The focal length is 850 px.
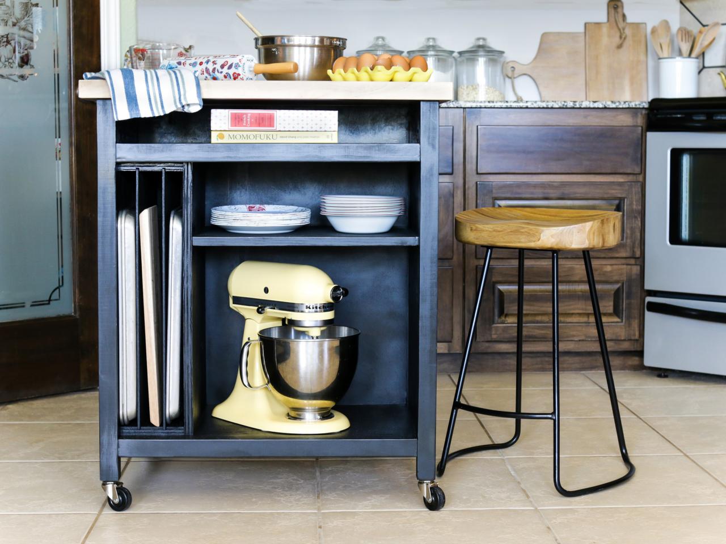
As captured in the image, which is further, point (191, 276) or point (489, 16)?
point (489, 16)

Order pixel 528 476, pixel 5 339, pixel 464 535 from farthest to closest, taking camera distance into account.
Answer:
pixel 5 339 → pixel 528 476 → pixel 464 535

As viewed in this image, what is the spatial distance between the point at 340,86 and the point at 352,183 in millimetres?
428

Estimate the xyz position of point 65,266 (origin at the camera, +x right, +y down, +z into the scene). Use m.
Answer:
(-1.01, -0.02, 2.89)

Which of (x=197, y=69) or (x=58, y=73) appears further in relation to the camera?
(x=58, y=73)

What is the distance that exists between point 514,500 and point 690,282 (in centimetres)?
151

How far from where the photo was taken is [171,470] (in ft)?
6.91

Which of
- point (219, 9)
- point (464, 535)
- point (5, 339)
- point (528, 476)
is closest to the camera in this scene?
point (464, 535)

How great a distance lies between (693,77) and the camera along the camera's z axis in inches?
136

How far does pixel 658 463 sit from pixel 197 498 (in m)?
1.16

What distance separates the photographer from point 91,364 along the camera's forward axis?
2.91m

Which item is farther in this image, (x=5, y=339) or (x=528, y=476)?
(x=5, y=339)

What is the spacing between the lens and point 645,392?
2904 millimetres

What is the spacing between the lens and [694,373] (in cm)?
318

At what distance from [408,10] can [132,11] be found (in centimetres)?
160

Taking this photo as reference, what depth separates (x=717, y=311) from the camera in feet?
9.80

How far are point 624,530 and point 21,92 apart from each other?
7.37ft

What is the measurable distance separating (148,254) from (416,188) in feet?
2.03

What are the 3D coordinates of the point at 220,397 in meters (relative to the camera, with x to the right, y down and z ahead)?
(-0.37, 0.33, 2.20)

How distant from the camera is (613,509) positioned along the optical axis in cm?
187

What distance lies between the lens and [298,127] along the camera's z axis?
179 centimetres

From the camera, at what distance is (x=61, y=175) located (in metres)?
2.86

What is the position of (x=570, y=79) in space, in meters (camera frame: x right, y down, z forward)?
(0.89, -0.82, 3.62)
